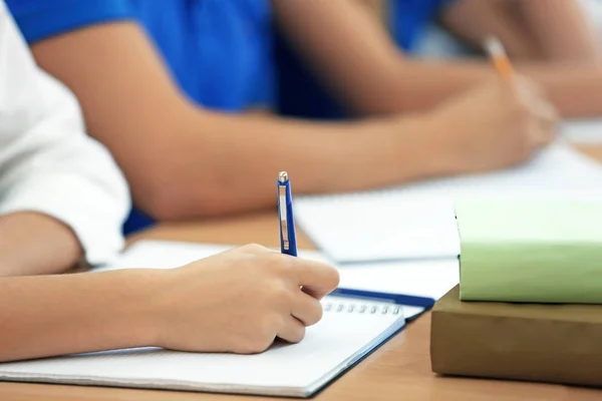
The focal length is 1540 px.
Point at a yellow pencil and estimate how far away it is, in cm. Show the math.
Location: (499, 57)
Opposite edges: (489, 37), (510, 78)
Size in the image = √((510 - 489)² + (78 - 37)²) = 46 px
Real size ≈ 4.5 cm
Distance from the camera = focal length × real size / size in the image = 1540 × 4.5 / 46 = 150.7 cm
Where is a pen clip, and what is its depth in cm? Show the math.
Location: (283, 217)
Opposite edges: (281, 185), (285, 250)
Size in the image = √((285 - 281)² + (250 - 185)²) = 65 px
Real size ≈ 3.8 cm
Distance from the camera = focal length × real size / size in the image = 1540 × 3.8 / 65 = 90.0 cm
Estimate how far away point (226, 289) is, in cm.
89.9
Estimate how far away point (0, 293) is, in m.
0.915
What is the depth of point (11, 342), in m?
0.902
